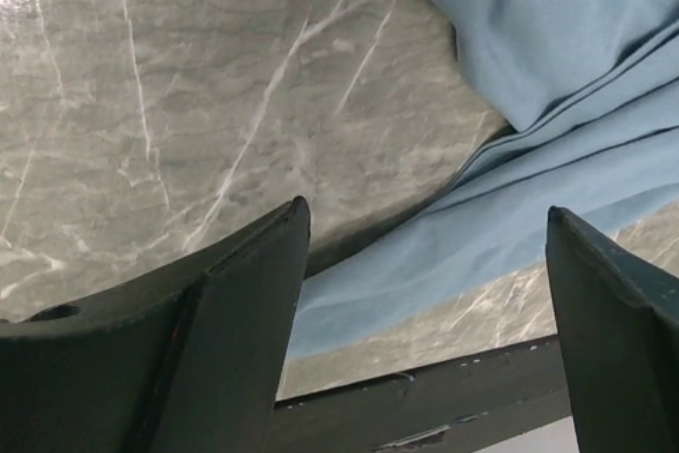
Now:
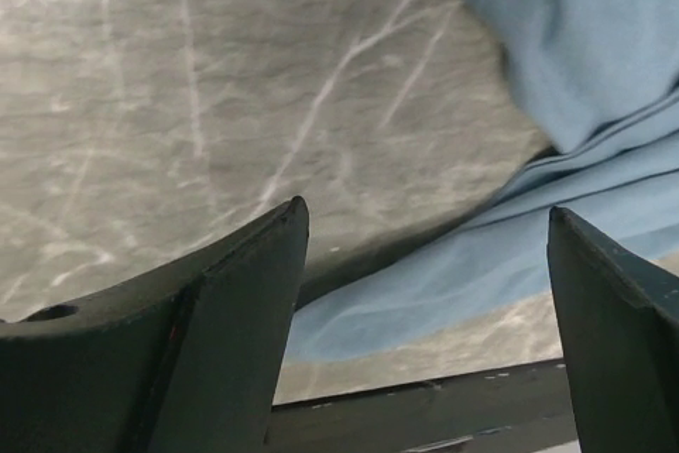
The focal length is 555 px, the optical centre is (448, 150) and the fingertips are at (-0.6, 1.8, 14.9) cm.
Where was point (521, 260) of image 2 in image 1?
[484, 241]
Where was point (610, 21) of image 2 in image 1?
out of view
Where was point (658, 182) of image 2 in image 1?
[612, 155]
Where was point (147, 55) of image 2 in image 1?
[87, 49]
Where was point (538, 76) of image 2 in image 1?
[488, 54]
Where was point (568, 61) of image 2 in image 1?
[516, 38]
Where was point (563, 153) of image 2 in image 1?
[519, 131]
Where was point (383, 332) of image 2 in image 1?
[351, 323]
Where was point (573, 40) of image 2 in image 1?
[520, 16]
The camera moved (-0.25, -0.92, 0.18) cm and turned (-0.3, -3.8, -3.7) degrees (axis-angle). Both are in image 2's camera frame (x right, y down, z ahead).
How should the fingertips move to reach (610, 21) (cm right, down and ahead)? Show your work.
In image 1: out of view, so can't triangulate
Depth by eye ≈ 21.3 cm
Right of the camera = (x − centre x) × depth ÷ focal length = (610 − 448) × 21.3 ÷ 555 = 6.2 cm
Down from the camera = (y − centre y) × depth ÷ focal length = (21 − 150) × 21.3 ÷ 555 = -5.0 cm
Offset = (right, down, depth) − fingertips = (6.2, -5.0, 21.3) − (-0.6, 1.8, 14.9) = (6.8, -6.8, 6.4) cm
Between the fingers? no
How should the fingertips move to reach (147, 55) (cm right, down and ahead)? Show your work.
In image 1: (87, 49)
Lens distortion: small
With the camera's turn undone = (87, 49) rotated by (0.3, 3.8, 3.7) degrees = (144, 29)
Shift in y = 29 − 55 = -26 px
Pixels from centre = 29 − 150 = -121 px
Depth = (focal length × move down − pixels from centre × move ahead) ÷ shift = (555 × (-0.92) − (-121) × 0.18) ÷ (-26) = (-510.6 − (-21.78)) ÷ (-26) = -488.82 ÷ (-26) = 18.8 cm
Right of the camera = (x − centre x) × depth ÷ focal length = (147 − 448) × 18.8 ÷ 555 = -10.2 cm
Down from the camera = (y − centre y) × depth ÷ focal length = (55 − 150) × 18.8 ÷ 555 = -3.2 cm
Offset = (right, down, depth) − fingertips = (-10.2, -3.2, 18.8) − (-0.6, 1.8, 14.9) = (-9.6, -5.0, 3.9) cm
Between the fingers? no
